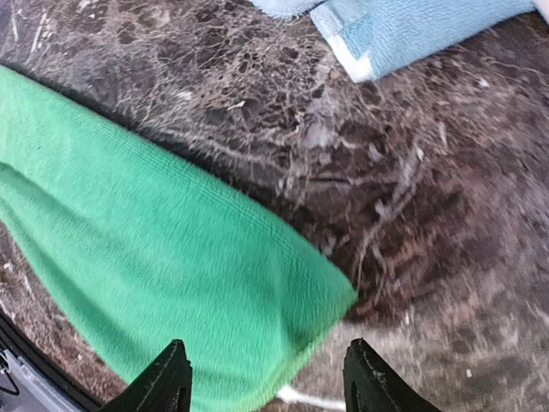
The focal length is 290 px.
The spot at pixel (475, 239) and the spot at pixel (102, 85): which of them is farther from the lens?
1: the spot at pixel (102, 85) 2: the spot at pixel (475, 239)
1
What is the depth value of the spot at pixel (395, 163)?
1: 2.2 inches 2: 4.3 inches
2
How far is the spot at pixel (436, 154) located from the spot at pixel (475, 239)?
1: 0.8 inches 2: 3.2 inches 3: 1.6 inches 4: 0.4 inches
3
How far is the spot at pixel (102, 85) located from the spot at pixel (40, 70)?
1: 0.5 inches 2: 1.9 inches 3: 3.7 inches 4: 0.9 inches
3
